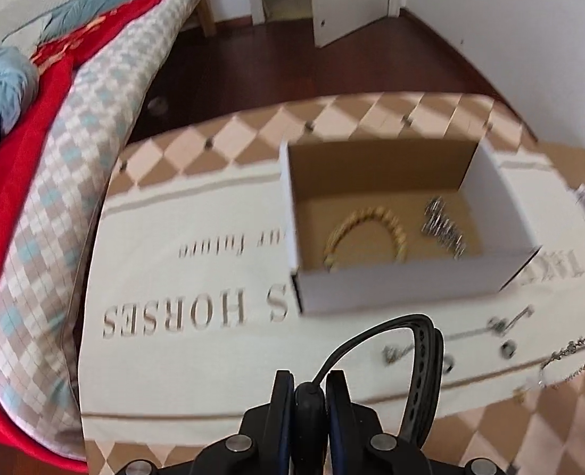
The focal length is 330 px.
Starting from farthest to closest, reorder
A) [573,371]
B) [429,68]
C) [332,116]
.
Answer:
[429,68]
[332,116]
[573,371]

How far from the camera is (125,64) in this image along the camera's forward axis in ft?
1.979

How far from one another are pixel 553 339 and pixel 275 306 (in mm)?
250

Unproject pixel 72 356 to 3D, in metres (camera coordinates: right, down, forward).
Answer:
(-0.270, 0.129, 0.310)

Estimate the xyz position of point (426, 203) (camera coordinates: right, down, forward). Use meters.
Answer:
(0.129, -0.036, 0.298)

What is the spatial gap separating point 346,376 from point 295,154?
0.594 ft

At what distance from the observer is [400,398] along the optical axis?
206 millimetres

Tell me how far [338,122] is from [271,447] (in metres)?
0.368

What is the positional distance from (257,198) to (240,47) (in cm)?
161.8

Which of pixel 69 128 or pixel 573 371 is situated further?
pixel 69 128

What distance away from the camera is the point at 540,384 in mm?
191

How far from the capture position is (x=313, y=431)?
88mm

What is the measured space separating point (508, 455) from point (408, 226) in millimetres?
217

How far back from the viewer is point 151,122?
1.233m

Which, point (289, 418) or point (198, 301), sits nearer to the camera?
point (289, 418)

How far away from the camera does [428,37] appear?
1496mm

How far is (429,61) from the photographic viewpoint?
1.335 m

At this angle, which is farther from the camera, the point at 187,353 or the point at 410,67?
the point at 410,67

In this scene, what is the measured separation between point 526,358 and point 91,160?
591mm

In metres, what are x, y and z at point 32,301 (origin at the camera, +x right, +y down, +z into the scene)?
(-0.304, 0.058, 0.286)

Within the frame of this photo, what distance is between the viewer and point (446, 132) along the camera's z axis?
359 mm

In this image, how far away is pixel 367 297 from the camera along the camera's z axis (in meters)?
0.231

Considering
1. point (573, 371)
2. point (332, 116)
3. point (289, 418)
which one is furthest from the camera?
point (332, 116)
